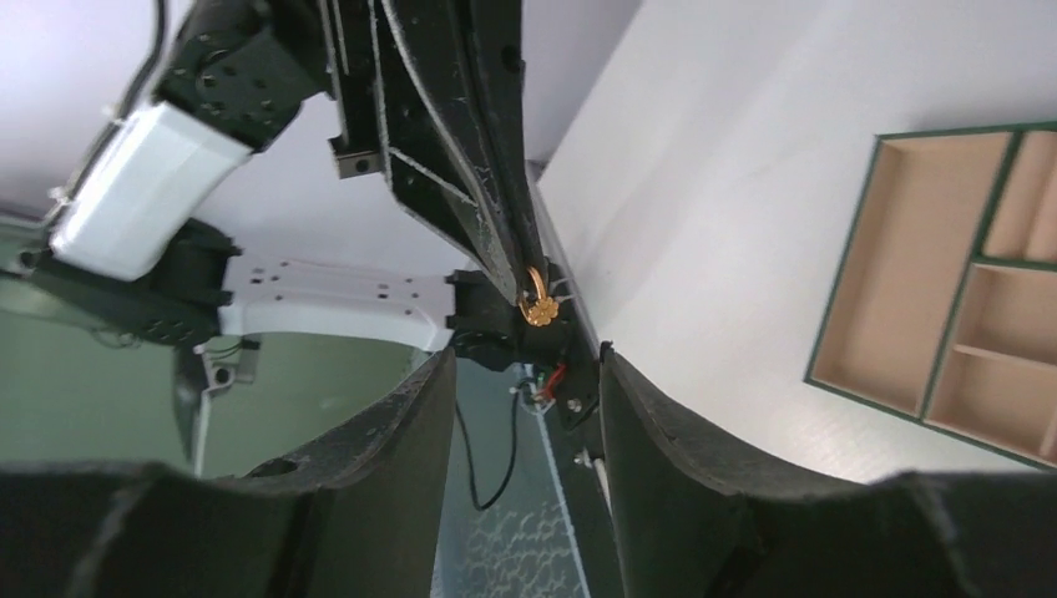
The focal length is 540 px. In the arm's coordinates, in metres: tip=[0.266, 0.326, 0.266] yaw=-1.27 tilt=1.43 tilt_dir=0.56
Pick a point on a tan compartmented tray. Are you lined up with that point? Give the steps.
Tan compartmented tray: at (930, 186)
Going straight down, the gripper lands at: (958, 423)
Error right in the picture ≈ 0.016 m, ignoring height (the point only appears left of the landing spot because of the viewpoint)
Error up in the picture ≈ 0.131 m
Picture right, in the arm's axes = (cos(yaw), sin(yaw)) = (cos(-1.27), sin(-1.27)) = (0.296, -0.955)
Picture up, in the arm's axes = (-sin(yaw), cos(yaw)) = (0.955, 0.296)
Move = error right × picture right + error up × picture up = 0.016 × (0.296, -0.955) + 0.131 × (0.955, 0.296) = (0.130, 0.023) m
New position = tip + move = (0.266, 0.326) + (0.130, 0.023) = (0.396, 0.349) m
Distance to move = √(0.130² + 0.023²) = 0.132 m
Lined up (within 0.02 m)? 0.132 ≥ 0.02, so no
